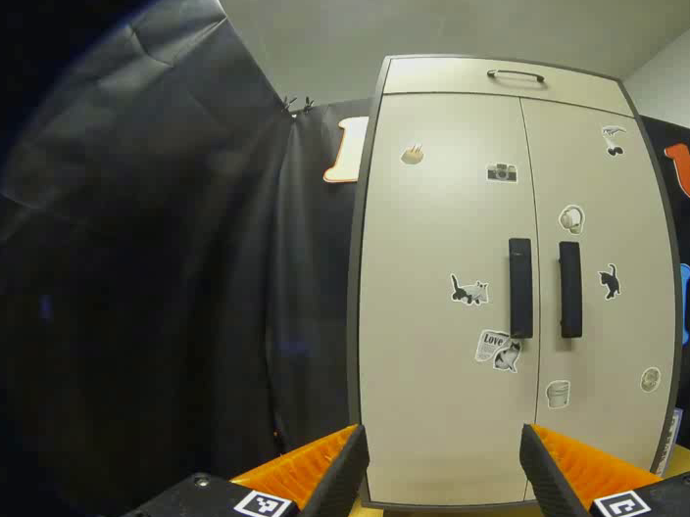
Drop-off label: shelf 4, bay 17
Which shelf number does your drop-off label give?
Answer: The drop-off label gives shelf 4.
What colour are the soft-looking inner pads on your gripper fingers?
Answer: Orange
How far into the scene is the pale double-door shoe cabinet at pixel [446, 403], counting from the camera? Reply in plain English.
Answer: The distance between the camera and the pale double-door shoe cabinet at pixel [446, 403] comes out to 35.6 centimetres.
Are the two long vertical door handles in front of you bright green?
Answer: No, the two long vertical door handles are black.
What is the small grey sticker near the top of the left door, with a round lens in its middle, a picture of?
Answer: A camera
Guess how far the point at [444, 315] is from the lens. Reply in plain English.
Answer: Judging by eye, the point at [444, 315] is 38.4 centimetres from the camera.
I'd like the distance from the camera to the point at [244, 190]. Reply in plain English.
Answer: The point at [244, 190] sits 85.2 centimetres from the camera.
